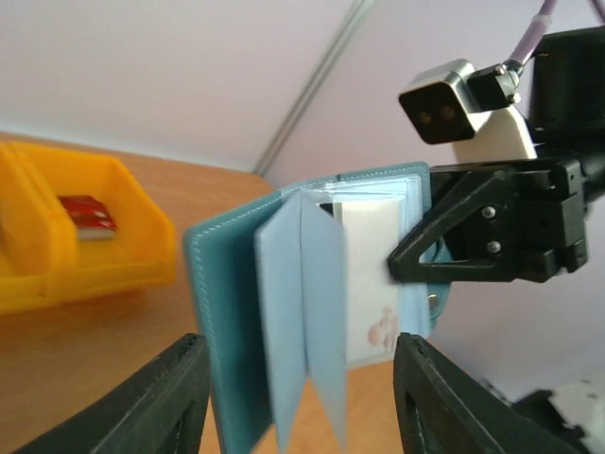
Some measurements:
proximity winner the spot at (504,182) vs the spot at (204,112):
The spot at (504,182).
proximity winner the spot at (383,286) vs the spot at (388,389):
The spot at (383,286).
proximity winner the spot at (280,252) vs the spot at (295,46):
The spot at (280,252).
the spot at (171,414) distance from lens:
8 centimeters.
